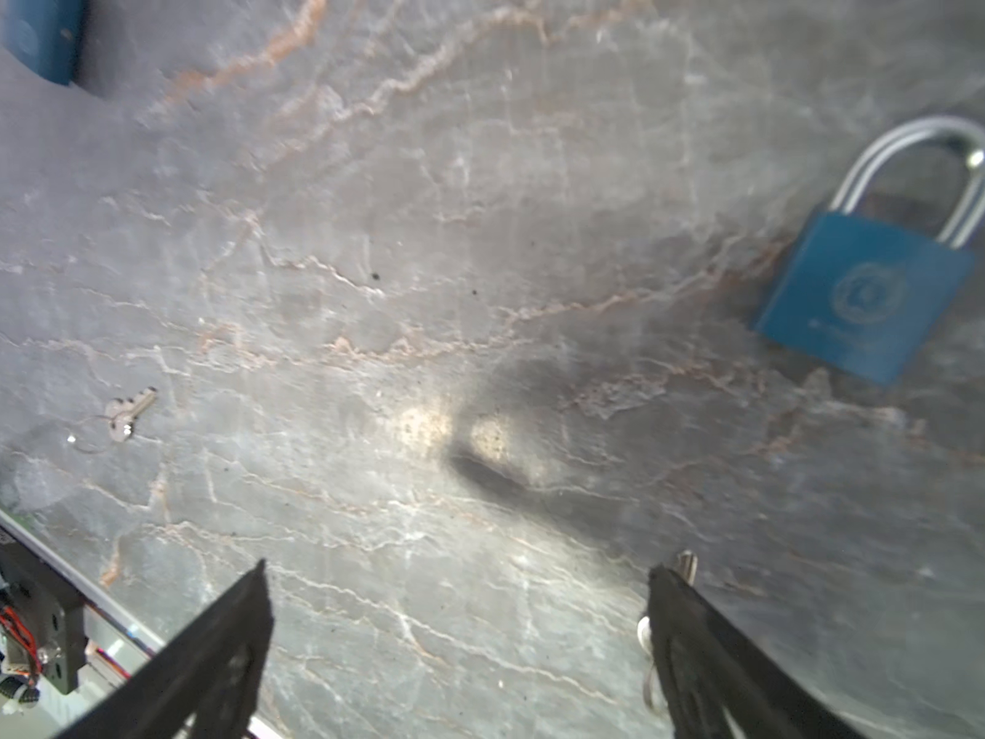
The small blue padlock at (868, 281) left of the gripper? No.
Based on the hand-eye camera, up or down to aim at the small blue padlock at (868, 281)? Up in the wrist-cam view.
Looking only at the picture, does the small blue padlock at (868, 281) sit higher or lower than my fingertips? In the picture, the small blue padlock at (868, 281) appears higher than the fingertips.
